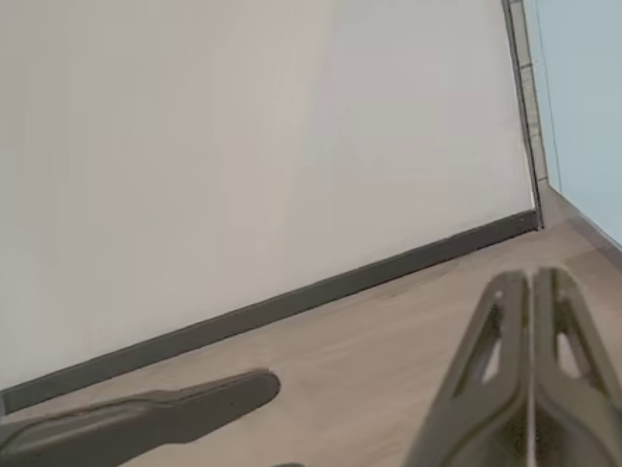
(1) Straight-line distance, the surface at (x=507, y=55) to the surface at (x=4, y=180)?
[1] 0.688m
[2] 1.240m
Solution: [1]
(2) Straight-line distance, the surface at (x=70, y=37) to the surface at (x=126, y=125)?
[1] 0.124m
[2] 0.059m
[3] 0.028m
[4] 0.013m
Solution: [1]
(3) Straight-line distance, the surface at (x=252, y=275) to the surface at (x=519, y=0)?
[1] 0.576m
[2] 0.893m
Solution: [1]
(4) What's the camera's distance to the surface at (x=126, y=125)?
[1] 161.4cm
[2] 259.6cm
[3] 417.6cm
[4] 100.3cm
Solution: [4]
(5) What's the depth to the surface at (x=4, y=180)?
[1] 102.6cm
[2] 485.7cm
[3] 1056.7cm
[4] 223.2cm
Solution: [1]
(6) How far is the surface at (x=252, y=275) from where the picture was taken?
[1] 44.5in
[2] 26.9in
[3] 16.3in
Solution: [1]
